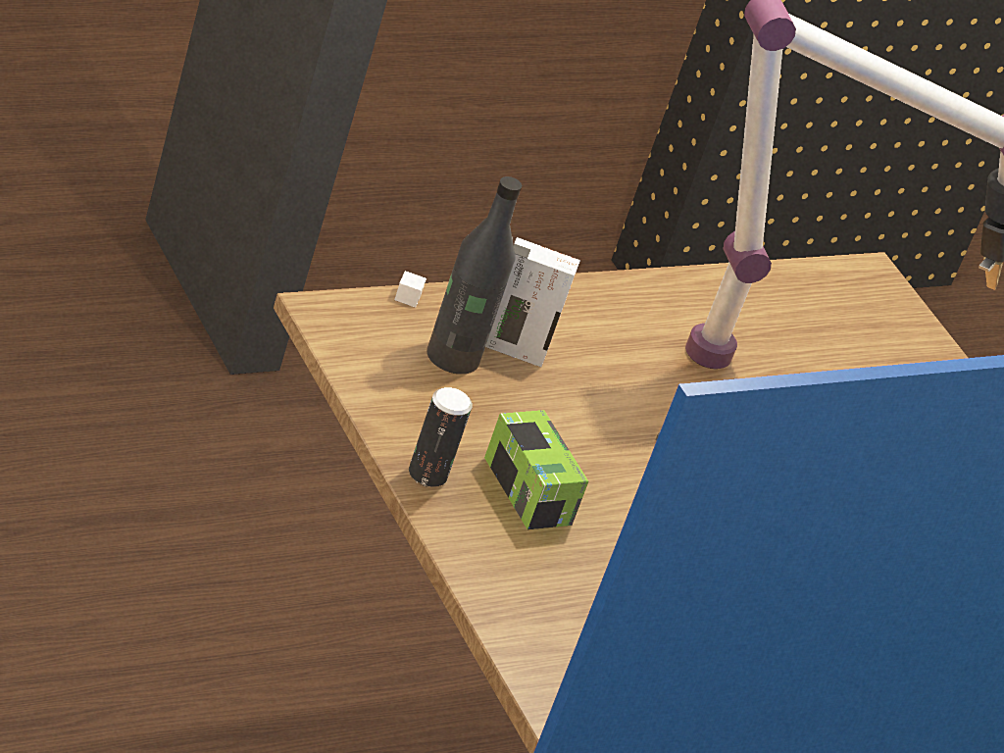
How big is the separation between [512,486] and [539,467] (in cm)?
6.6

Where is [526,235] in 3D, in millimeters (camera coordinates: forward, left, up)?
(6162, -48, 282)

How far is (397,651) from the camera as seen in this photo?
5116 millimetres

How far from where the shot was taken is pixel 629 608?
11.650ft

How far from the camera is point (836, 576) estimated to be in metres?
3.69

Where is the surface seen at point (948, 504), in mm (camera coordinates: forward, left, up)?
(3684, -536, -154)

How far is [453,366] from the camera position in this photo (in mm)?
4219

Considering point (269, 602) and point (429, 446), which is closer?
point (429, 446)

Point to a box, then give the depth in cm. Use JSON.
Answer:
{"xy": [535, 470], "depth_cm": 398.1}

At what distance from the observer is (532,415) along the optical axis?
4.07 meters

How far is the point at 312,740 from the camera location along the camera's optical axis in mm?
4901

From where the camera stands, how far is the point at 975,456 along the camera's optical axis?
3.64 meters

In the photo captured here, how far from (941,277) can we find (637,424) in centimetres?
229.3

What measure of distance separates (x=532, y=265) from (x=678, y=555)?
30.73 inches

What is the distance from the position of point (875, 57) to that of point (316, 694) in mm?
1506

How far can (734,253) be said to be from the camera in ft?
14.09

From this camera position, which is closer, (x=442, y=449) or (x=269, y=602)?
(x=442, y=449)

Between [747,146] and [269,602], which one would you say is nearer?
[747,146]
